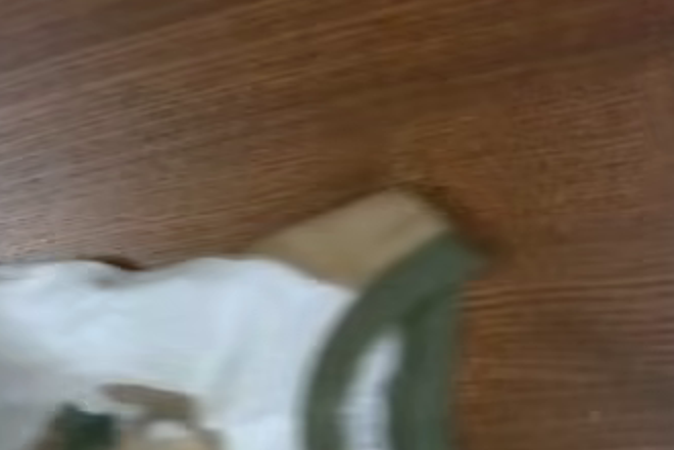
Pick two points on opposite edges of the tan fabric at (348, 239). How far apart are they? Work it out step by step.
Real span ≈ 2.7 cm
Edges: (337, 211), (365, 281)
Span in pixels = √((365 − 337)² + (281 − 211)²) = 75 px
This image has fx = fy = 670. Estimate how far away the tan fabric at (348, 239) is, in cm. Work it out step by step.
Distance from the camera = focal length × real span / span in pixels = 670 × 2.7 / 75 = 24.1 cm
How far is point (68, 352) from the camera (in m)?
0.273
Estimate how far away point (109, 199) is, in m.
0.258
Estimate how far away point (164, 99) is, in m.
0.246
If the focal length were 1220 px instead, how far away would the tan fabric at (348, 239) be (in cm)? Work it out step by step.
Distance from the camera = focal length × real span / span in pixels = 1220 × 2.7 / 75 = 43.9 cm
